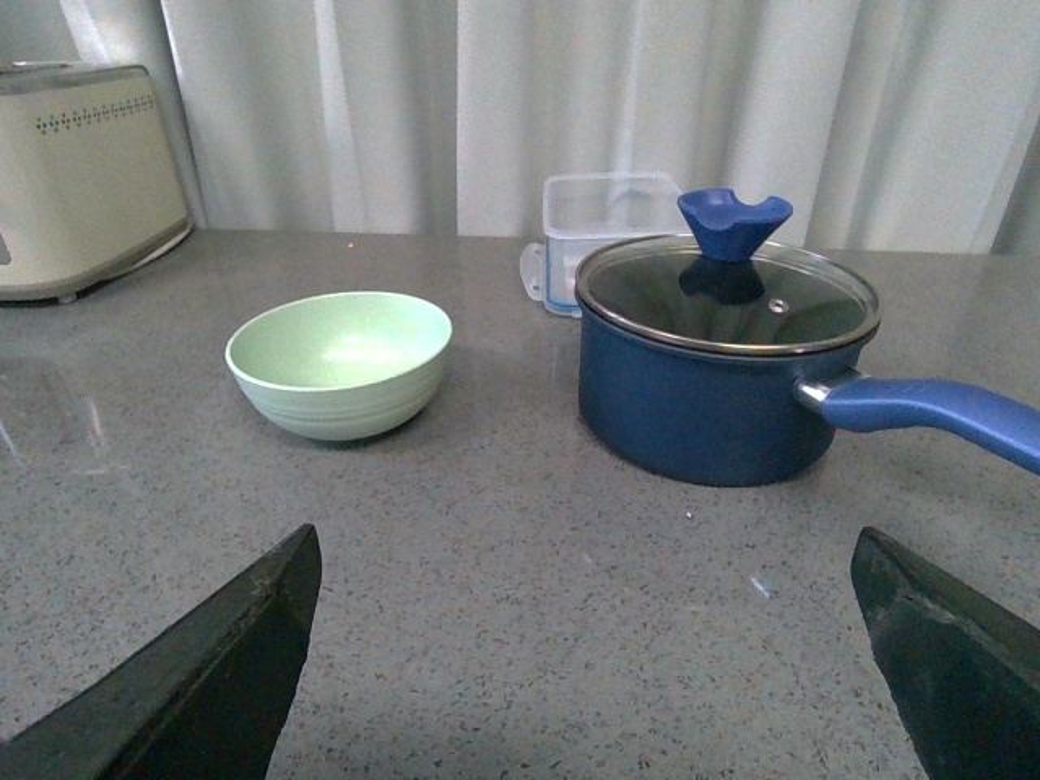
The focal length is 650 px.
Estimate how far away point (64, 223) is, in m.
0.55
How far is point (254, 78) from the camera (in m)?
0.68
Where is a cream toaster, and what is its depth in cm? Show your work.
Pixel: (91, 199)
Edge pixels: (95, 65), (95, 283)
Apparent span = 283 − 65 = 218 px
Real span ≈ 19.9 cm
Depth = focal length × real span / apparent span = 650 × 19.9 / 218 = 59.3 cm
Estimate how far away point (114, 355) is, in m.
0.50
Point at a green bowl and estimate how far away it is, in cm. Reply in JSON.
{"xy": [337, 366], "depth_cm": 44.0}
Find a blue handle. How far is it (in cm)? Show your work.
Pixel: (732, 228)
Edge pixels: (689, 225), (780, 225)
Apparent span = 780 − 689 = 91 px
Real span ≈ 4.7 cm
Depth = focal length × real span / apparent span = 650 × 4.7 / 91 = 33.6 cm
